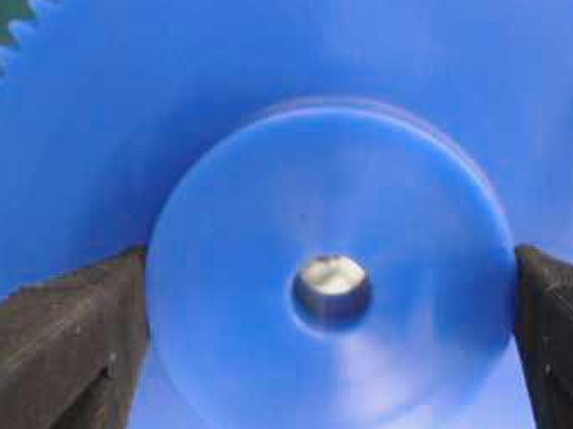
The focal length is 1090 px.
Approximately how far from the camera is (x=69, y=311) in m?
0.130

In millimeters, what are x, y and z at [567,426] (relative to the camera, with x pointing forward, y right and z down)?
(141, 37, 28)

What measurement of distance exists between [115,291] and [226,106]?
0.034 meters

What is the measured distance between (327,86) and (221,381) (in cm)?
4.8

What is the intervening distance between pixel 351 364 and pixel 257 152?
0.035 meters

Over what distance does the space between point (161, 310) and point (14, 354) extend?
0.052 meters

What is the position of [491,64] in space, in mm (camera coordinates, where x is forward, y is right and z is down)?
(164, 31, -23)

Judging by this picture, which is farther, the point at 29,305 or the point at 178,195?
the point at 178,195

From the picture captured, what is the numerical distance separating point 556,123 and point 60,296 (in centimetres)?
7.9

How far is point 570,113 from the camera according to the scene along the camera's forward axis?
165 mm

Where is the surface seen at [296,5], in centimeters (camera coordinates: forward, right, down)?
(16.3, 0.2, -3.1)

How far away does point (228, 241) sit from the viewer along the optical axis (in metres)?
0.162

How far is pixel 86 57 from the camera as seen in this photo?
0.544 ft

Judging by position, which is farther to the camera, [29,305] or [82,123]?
[82,123]

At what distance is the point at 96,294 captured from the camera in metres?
0.141

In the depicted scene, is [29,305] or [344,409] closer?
[29,305]

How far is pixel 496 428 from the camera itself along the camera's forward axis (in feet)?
0.561

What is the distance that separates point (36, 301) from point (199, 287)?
0.112 ft

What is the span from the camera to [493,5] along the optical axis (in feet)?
0.533

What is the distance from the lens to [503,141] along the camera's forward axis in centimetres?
16.6

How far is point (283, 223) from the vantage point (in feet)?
0.529
